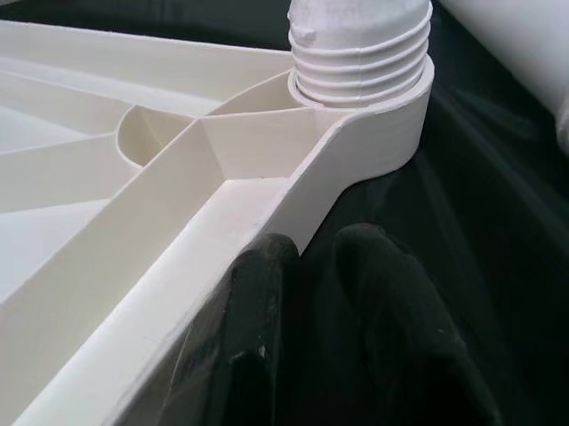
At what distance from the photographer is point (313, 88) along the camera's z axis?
0.414ft

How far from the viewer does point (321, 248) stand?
12.7 cm

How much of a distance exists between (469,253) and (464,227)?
0.011 meters

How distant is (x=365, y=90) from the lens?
0.119 meters

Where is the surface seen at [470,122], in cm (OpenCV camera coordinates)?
(7.9, -3.6, 15.0)

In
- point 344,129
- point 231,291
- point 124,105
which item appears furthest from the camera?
point 124,105

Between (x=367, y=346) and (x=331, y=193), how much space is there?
69 mm

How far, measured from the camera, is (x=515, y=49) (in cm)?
15.1

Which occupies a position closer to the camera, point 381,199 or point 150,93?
point 381,199

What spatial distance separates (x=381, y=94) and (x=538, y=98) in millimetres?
79

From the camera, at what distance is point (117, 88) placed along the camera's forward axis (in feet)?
0.795

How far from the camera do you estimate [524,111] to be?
0.494 feet

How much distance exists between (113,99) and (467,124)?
0.173 meters

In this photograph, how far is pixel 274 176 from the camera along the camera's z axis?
0.503 feet

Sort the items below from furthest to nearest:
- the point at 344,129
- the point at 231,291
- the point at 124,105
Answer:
the point at 124,105
the point at 344,129
the point at 231,291

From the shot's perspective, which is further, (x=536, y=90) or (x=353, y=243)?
(x=536, y=90)

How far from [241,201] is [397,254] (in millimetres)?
87

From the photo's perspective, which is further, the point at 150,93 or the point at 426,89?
the point at 150,93

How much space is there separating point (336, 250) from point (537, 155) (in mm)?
92

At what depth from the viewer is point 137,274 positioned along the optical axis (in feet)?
0.448

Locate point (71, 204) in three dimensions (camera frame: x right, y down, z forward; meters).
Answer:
(-0.102, -0.002, 0.172)

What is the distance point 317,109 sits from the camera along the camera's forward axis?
13.0 cm

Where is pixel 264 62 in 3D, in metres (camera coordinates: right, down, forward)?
(-0.009, -0.072, 0.177)
